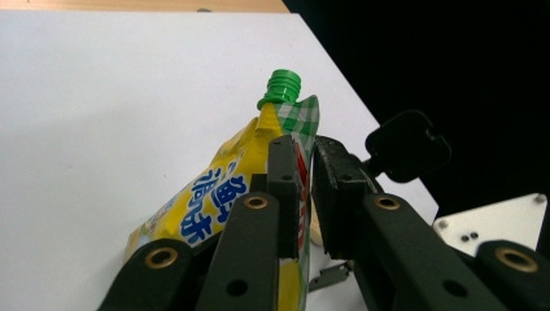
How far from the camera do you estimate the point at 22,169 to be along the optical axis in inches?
8.19

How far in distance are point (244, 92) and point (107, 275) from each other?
0.267 m

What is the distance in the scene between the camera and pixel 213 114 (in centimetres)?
34.0

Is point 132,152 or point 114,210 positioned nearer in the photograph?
point 114,210

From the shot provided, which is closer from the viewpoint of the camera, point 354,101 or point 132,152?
point 132,152

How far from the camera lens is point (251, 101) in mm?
390

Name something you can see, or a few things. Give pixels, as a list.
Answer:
- green cap [282, 86]

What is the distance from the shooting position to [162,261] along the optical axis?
60mm

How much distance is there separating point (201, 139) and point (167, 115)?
43 mm

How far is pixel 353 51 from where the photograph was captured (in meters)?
1.002

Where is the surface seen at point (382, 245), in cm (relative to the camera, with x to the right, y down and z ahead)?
(2.3, 2.0, 6.1)

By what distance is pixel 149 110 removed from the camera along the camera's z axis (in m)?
0.292

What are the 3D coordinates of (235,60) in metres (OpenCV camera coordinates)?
(-0.058, -0.139, 0.410)

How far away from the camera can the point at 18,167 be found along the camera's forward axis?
0.679 feet

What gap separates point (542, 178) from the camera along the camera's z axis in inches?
36.95

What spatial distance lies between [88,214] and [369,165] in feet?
0.951
